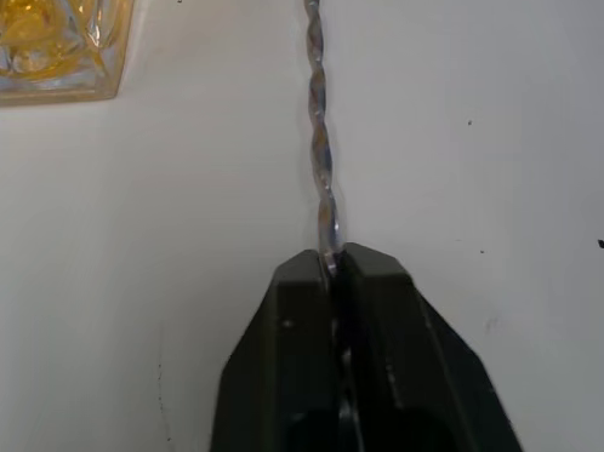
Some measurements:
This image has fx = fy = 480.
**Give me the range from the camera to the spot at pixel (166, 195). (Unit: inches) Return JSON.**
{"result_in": 4.4}

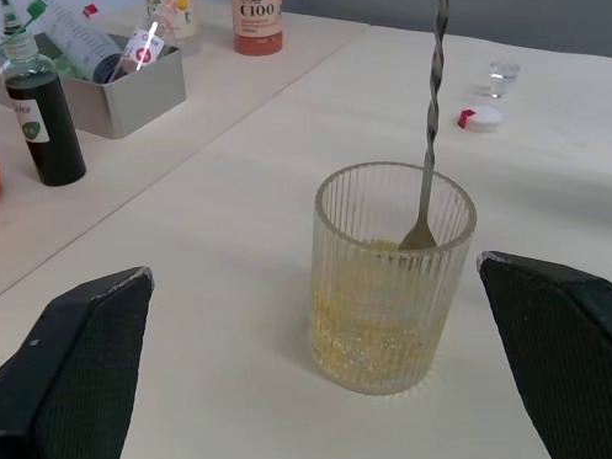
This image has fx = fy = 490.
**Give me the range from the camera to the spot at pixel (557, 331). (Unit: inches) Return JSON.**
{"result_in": 3.1}

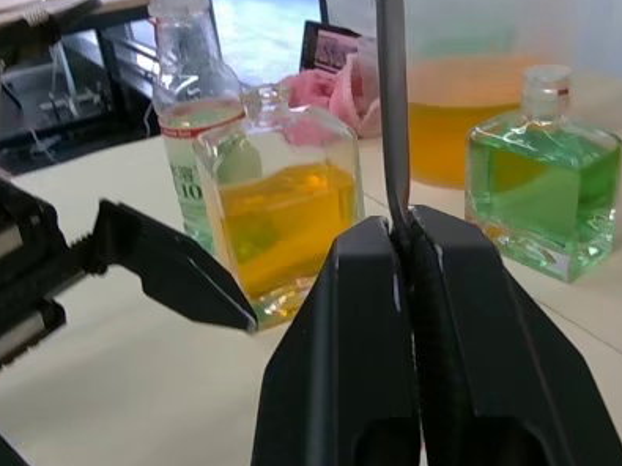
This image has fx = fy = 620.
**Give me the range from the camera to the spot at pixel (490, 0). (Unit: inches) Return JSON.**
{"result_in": 18.0}

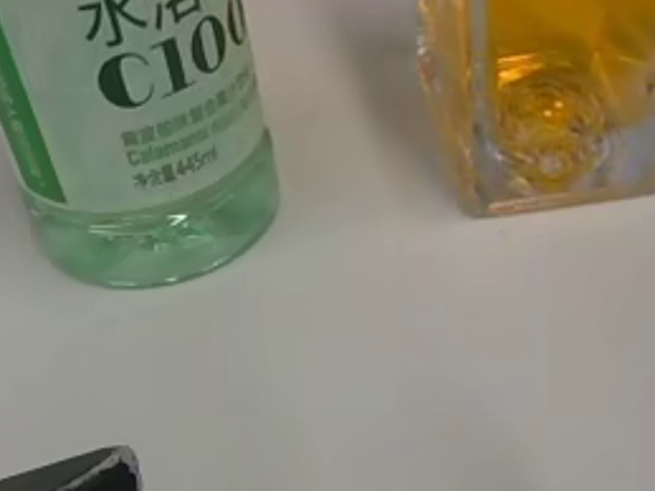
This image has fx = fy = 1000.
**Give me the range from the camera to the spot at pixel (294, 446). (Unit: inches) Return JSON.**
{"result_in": 7.7}

